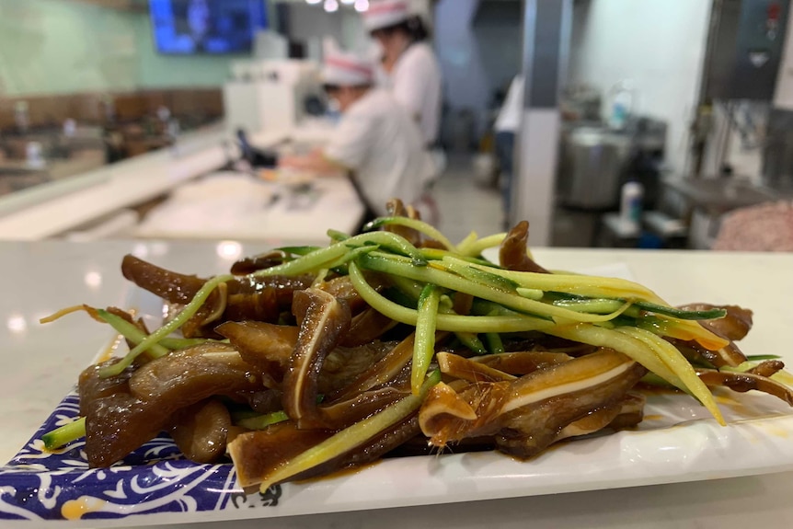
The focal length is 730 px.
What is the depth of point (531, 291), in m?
1.29
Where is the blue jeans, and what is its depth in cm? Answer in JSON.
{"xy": [506, 164], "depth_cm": 467.1}
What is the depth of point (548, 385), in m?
1.24
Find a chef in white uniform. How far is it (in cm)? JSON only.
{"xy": [367, 137], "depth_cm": 305.7}
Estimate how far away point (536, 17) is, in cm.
270.3
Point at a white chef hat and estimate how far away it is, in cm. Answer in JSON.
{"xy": [345, 67], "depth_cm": 324.9}
